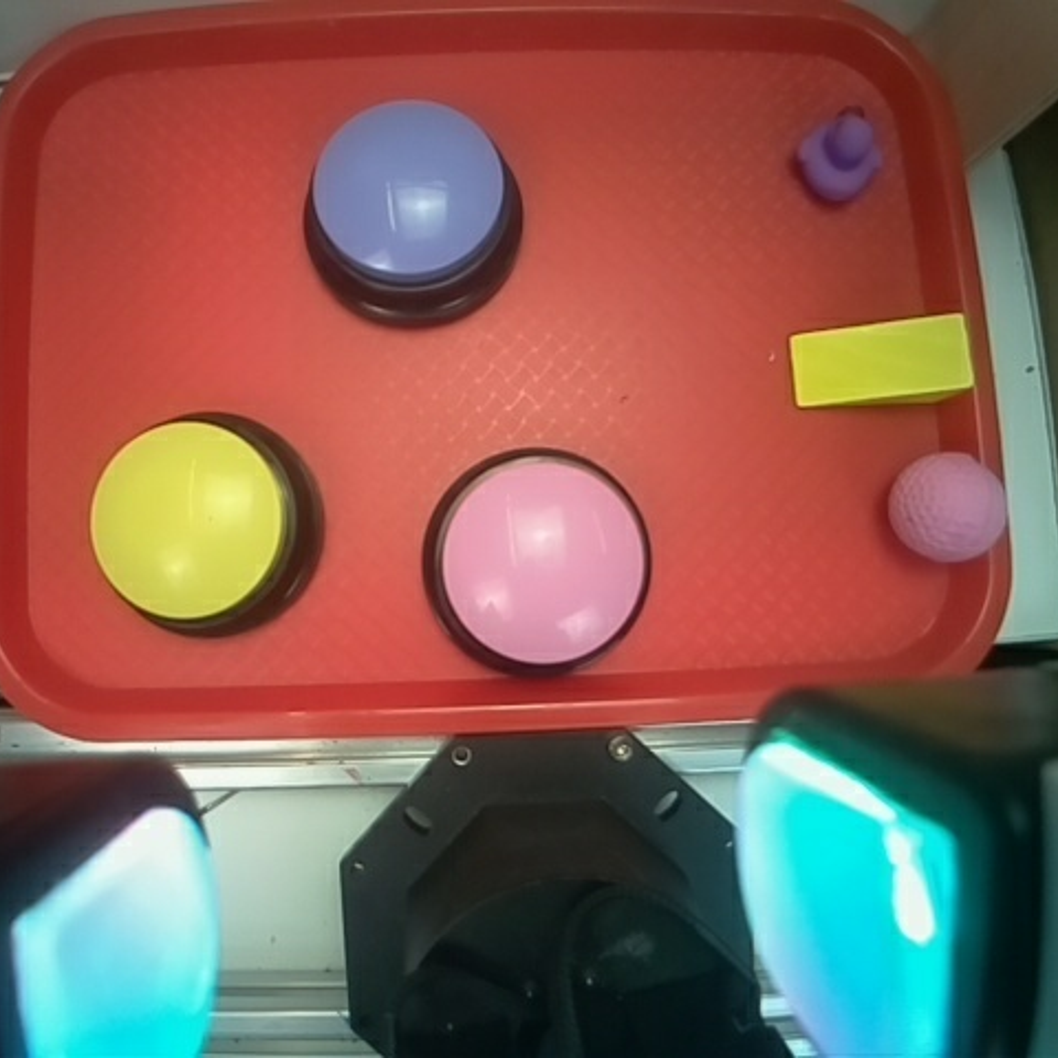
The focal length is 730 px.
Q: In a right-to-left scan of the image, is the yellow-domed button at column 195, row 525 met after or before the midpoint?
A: after
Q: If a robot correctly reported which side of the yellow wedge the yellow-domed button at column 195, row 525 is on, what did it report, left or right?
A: left
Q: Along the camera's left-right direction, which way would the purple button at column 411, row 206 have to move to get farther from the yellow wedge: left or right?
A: left
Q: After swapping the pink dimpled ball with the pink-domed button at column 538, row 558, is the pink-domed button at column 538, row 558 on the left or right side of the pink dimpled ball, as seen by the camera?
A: right
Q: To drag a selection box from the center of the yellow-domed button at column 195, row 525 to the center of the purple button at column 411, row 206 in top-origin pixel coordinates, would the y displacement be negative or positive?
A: negative
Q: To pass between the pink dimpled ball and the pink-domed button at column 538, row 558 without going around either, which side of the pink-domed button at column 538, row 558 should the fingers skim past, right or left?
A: right
